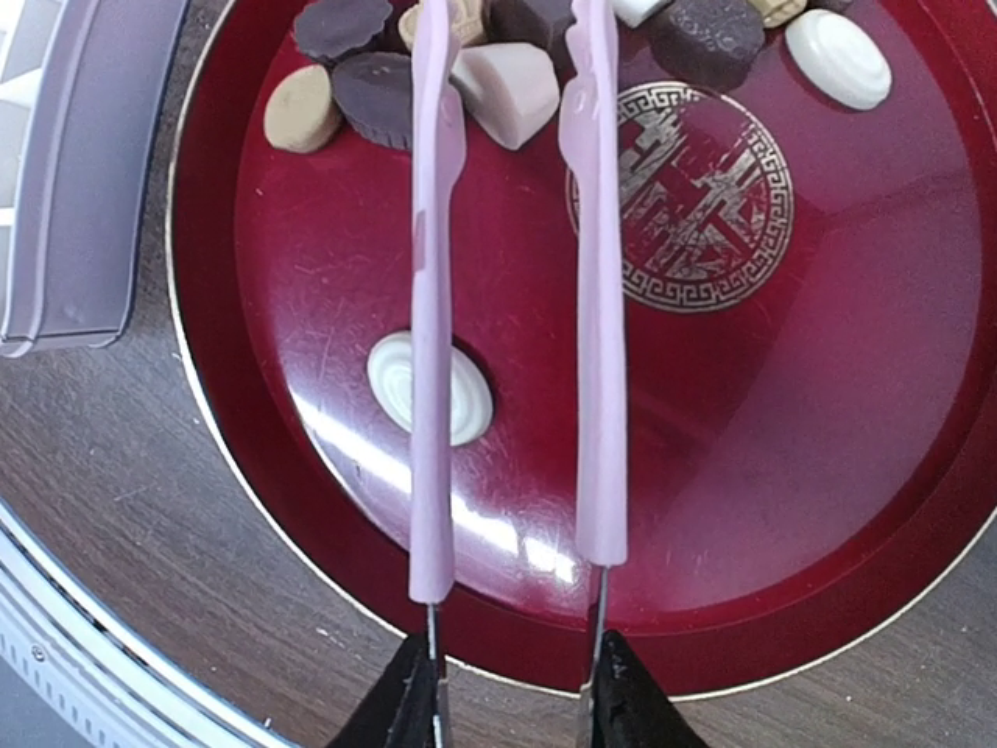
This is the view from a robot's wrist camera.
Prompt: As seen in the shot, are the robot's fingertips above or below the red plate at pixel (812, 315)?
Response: Below.

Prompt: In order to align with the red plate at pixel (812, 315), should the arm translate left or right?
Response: Right.

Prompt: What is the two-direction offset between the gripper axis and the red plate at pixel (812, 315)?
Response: 9.2cm to the right / 4.5cm up.

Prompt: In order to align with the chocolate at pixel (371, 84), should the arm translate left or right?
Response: Left.

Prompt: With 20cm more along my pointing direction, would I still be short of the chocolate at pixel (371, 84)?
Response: Nope.

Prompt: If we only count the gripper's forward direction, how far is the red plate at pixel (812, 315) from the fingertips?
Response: 7.5cm.

